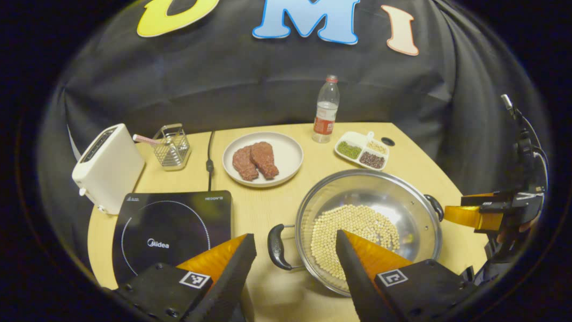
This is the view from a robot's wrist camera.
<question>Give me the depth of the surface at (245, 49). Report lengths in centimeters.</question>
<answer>39.1</answer>
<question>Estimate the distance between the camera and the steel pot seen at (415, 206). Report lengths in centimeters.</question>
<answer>26.6</answer>
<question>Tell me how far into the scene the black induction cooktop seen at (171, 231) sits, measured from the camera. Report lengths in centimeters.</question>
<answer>23.4</answer>
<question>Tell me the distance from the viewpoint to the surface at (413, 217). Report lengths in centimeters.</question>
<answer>26.1</answer>
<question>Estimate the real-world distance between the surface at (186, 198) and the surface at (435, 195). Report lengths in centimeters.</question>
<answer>60.6</answer>
